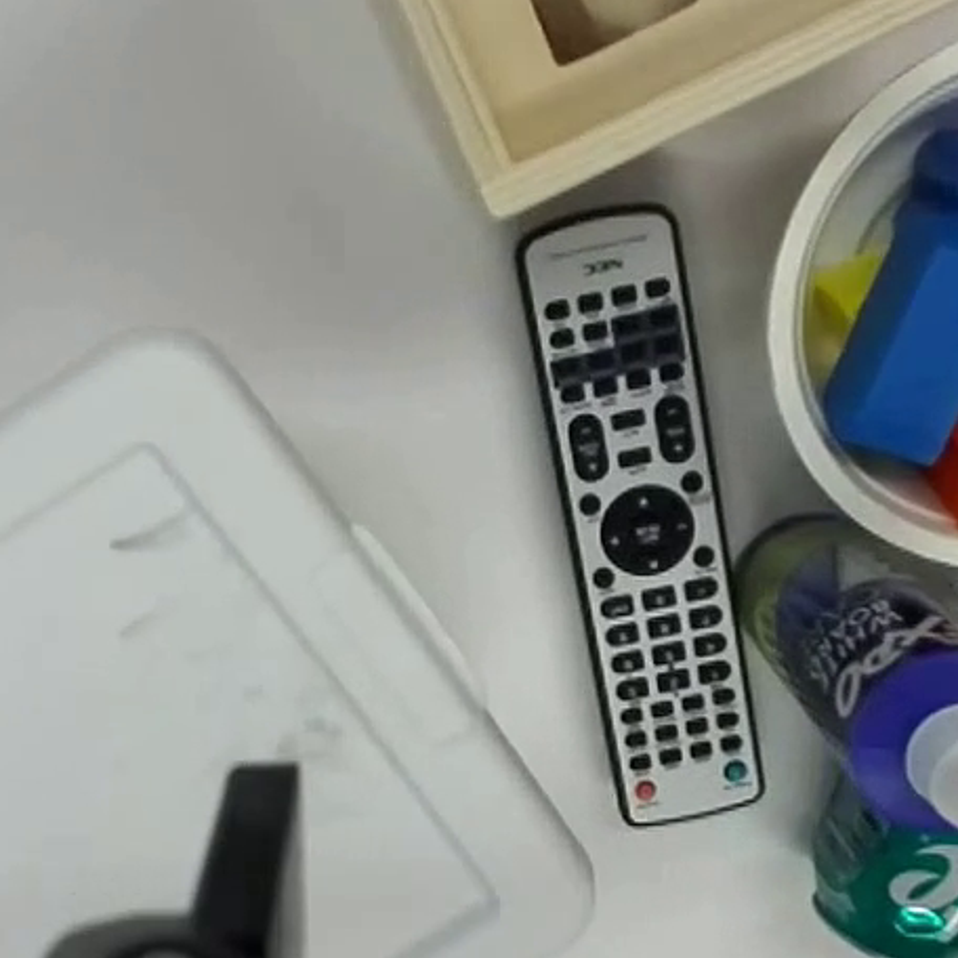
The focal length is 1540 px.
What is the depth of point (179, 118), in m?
0.46
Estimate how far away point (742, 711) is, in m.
0.53
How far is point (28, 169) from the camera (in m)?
0.47
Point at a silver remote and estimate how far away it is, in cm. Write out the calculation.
Pixel: (604, 261)
Edges: (592, 214), (700, 814)
Size in the image = sqrt((700 - 592)^2 + (814 - 214)^2) = 610 px
Physical size ≈ 20.6 cm
Distance from the camera = focal length * physical size / size in the image = 1540 * 20.6 / 610 = 52.0 cm
